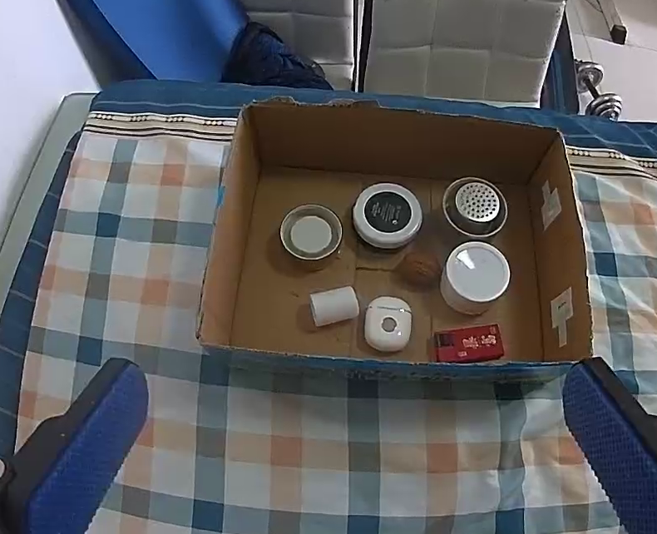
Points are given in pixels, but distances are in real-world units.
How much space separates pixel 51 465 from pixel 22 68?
685mm

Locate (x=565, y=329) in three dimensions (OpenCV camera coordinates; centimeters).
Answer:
(22.7, 6.5, 45.4)

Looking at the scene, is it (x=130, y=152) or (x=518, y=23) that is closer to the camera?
(x=130, y=152)

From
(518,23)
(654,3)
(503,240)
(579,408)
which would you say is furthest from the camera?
(654,3)

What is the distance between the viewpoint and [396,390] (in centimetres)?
48.9

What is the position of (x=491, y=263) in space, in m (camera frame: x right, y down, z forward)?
(0.166, -0.002, 0.504)

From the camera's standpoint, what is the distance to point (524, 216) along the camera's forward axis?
1.862ft

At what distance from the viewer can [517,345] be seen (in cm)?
50.6

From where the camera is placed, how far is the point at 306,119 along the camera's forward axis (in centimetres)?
51.7

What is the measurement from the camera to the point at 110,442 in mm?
99

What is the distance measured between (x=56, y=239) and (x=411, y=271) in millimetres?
414

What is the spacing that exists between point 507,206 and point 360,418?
29.8cm

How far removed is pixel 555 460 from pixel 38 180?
72.7cm

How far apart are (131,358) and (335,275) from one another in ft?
0.77

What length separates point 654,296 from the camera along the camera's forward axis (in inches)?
20.70

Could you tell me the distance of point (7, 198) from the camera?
23.46 inches

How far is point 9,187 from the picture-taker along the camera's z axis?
59.6 centimetres

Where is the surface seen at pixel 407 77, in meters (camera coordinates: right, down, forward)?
(0.164, -0.395, 1.009)

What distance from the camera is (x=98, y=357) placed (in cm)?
50.7

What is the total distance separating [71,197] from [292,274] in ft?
0.97

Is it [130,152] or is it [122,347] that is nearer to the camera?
[122,347]

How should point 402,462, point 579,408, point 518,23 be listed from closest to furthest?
1. point 579,408
2. point 402,462
3. point 518,23

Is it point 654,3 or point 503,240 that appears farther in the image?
point 654,3
